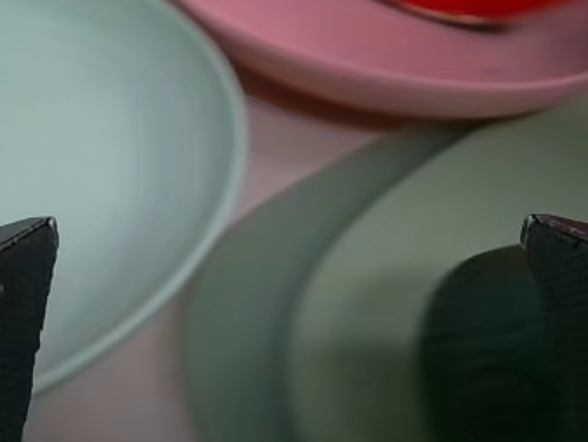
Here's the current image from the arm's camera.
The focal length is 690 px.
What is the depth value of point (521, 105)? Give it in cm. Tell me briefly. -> Close to 22.6 centimetres.
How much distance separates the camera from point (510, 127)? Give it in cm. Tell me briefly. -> 24.6 centimetres.
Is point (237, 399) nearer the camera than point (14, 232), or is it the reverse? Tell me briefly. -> point (14, 232)
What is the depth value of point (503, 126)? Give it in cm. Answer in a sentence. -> It's roughly 24.5 centimetres from the lens.
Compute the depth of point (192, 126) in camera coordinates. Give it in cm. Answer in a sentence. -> That's 20.8 centimetres.
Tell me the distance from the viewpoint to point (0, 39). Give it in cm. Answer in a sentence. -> The depth is 23.4 centimetres.
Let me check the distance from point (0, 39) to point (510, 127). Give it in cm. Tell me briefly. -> About 18.3 centimetres apart.
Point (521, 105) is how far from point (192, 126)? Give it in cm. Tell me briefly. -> Somewhere around 10.6 centimetres.
